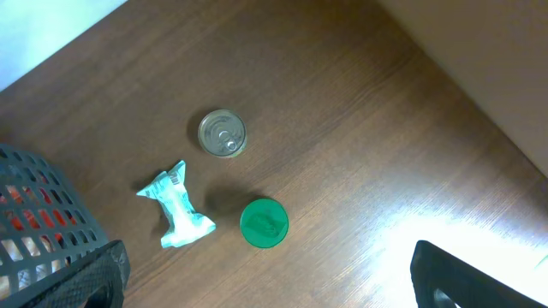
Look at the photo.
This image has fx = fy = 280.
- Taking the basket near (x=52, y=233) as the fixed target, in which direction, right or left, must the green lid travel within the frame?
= left
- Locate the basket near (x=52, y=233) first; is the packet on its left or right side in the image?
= right
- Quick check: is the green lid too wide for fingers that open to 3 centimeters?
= Yep.
